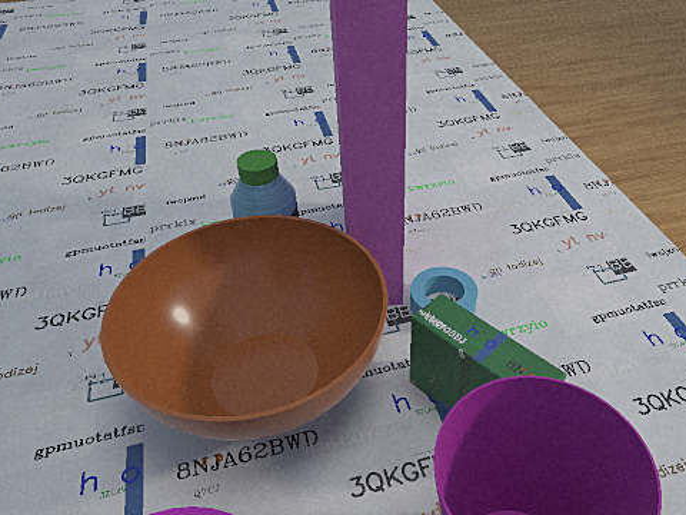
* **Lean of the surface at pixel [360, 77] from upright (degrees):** 0°
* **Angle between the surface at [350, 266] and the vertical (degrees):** 19°
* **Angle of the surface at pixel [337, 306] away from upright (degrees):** 40°
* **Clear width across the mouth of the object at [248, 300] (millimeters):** 169 millimetres
